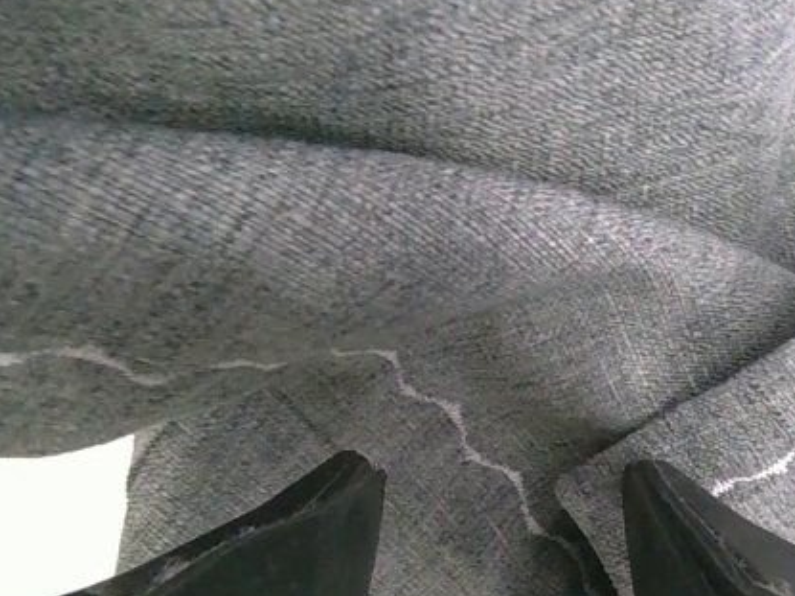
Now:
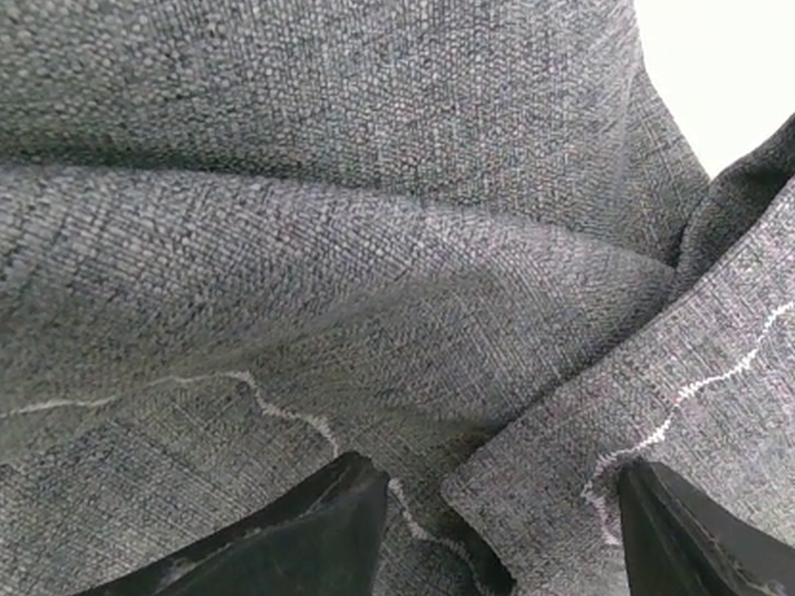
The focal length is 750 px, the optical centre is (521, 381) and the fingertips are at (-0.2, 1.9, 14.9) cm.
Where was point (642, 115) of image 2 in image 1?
out of view
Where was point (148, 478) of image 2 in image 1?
[293, 450]
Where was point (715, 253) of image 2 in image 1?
out of view
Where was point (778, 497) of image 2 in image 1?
out of view
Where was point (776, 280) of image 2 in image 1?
out of view
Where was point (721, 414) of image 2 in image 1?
out of view
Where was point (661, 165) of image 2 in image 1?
out of view
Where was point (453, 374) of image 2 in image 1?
[591, 373]
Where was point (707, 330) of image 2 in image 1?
out of view
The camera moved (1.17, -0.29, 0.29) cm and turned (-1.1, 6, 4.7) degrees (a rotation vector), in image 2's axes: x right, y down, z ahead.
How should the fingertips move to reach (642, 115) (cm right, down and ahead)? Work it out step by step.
Same point in image 1: out of view, so can't triangulate
Depth by eye ≈ 14.6 cm
Right of the camera = (x - centre x) · depth / focal length = (642 - 521) · 14.6 / 750 = 2.4 cm
Down from the camera = (y - centre y) · depth / focal length = (115 - 381) · 14.6 / 750 = -5.2 cm
Offset = (right, down, depth) - fingertips = (2.4, -5.2, 14.6) - (-0.2, 1.9, 14.9) = (2.6, -7.1, -0.3) cm
Between the fingers? no
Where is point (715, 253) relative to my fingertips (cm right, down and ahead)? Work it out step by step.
Same point in image 1: out of view, so can't triangulate
Depth by eye ≈ 15.4 cm
Right of the camera = (x - centre x) · depth / focal length = (715 - 521) · 15.4 / 750 = 4.0 cm
Down from the camera = (y - centre y) · depth / focal length = (253 - 381) · 15.4 / 750 = -2.6 cm
Offset = (right, down, depth) - fingertips = (4.0, -2.6, 15.4) - (-0.2, 1.9, 14.9) = (4.2, -4.5, 0.5) cm
Between the fingers? no
